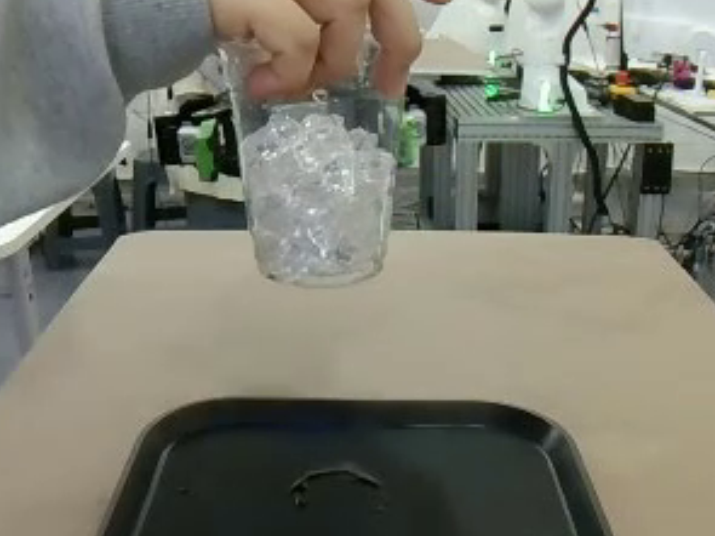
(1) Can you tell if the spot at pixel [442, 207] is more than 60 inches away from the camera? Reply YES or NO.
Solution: YES
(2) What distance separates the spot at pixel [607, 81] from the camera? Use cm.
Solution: 264
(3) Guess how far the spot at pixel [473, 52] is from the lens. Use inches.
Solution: 121
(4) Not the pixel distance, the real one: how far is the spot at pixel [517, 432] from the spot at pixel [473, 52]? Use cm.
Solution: 268
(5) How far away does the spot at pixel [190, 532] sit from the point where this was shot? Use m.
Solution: 0.45
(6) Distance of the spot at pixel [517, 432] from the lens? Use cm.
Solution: 55
